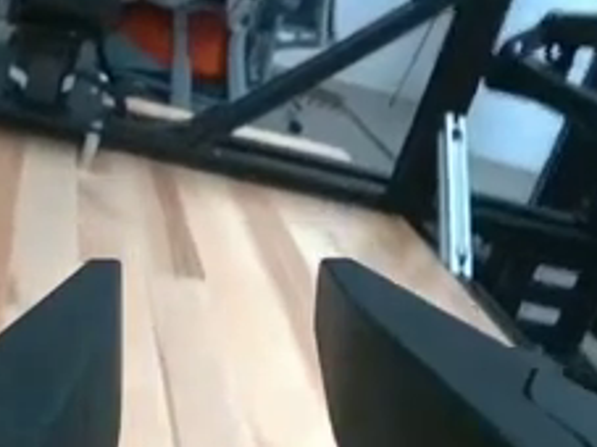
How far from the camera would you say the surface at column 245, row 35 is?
~232.2 centimeters

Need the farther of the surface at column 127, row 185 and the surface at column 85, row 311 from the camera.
the surface at column 127, row 185

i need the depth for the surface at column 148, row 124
~74.8 centimeters

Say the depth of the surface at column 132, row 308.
~50.5 centimeters

